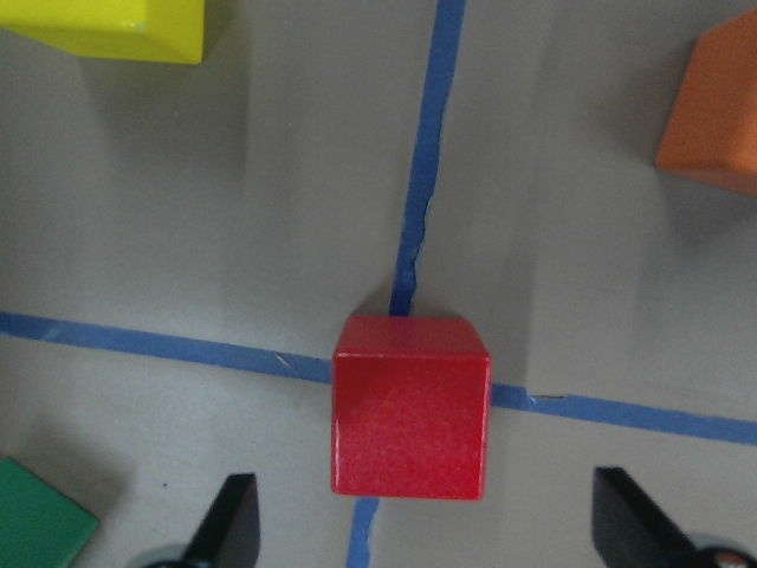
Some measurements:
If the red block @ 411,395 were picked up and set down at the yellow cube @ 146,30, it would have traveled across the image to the left.
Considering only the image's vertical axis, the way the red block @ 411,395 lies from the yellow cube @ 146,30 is down.
